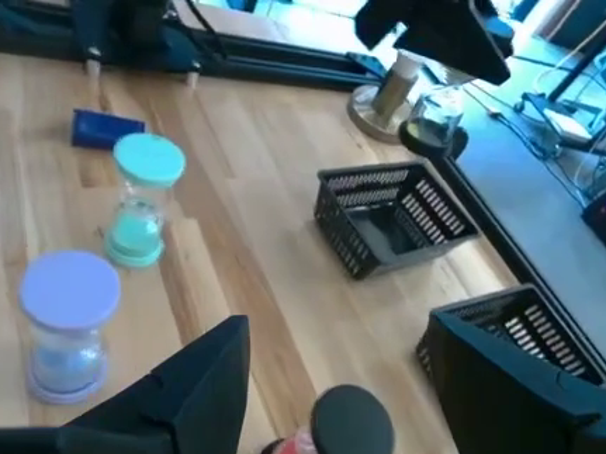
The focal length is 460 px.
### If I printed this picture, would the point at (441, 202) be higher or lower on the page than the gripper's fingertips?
Higher.

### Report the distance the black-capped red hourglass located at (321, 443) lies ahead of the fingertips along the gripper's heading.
0.078 m.

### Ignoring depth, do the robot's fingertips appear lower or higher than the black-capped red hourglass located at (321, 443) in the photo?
Higher.

